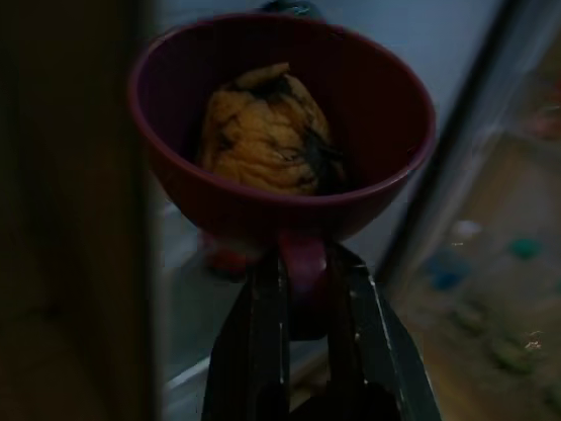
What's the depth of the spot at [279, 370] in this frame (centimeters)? 6.9 cm, roughly.
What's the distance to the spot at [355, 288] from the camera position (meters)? It's roughly 0.083 m from the lens.
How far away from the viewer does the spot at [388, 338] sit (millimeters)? Maybe 73 mm.
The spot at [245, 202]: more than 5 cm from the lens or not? yes
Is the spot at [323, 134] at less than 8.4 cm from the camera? no
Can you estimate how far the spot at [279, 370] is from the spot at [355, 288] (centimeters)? Approximately 2.3 cm.
